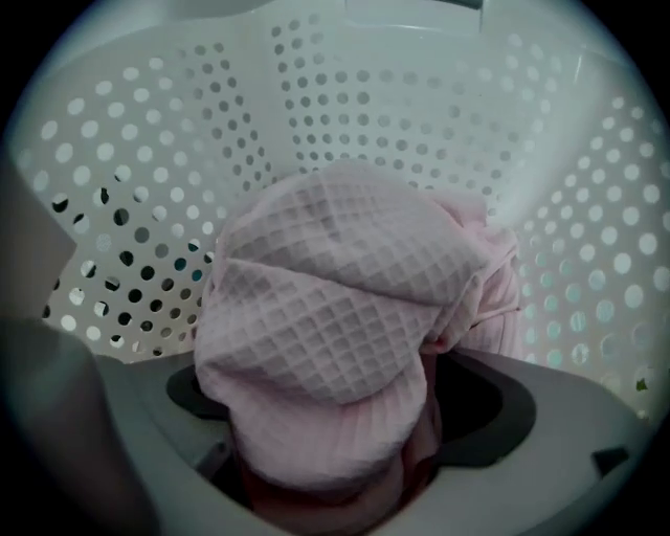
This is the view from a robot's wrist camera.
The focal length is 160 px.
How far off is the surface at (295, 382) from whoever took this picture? Around 6.8 cm.
